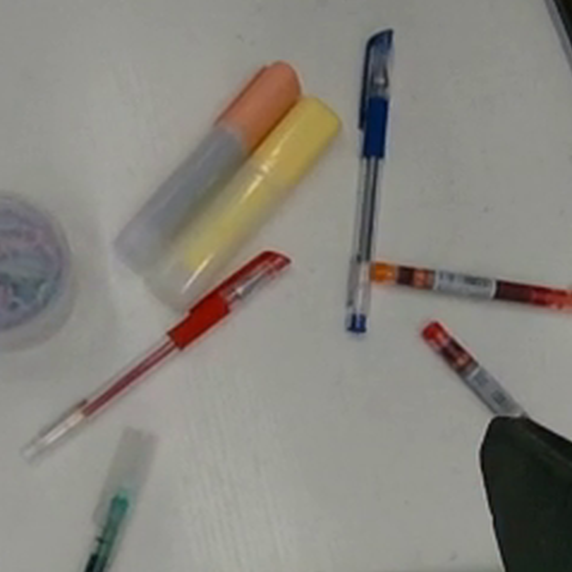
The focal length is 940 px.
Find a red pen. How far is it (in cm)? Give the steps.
Position in the image: (264, 266)
Opposite edges: (27, 455), (280, 255)
Apparent size = sqrt((280 - 27)^2 + (455 - 255)^2) = 323 px
Actual size ≈ 14.5 cm
Depth = focal length * actual size / apparent size = 940 * 14.5 / 323 = 42.2 cm
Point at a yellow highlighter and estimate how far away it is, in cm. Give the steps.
Position in the image: (211, 240)
Opposite edges: (163, 300), (325, 106)
Apparent size = sqrt((325 - 163)^2 + (300 - 106)^2) = 253 px
Actual size ≈ 11.7 cm
Depth = focal length * actual size / apparent size = 940 * 11.7 / 253 = 43.5 cm
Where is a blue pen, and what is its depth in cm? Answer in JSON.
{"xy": [376, 61], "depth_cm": 45.4}
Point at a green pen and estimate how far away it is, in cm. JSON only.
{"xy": [132, 458], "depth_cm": 41.8}
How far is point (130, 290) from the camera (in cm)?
43.0
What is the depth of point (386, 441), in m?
0.431
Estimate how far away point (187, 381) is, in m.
0.426
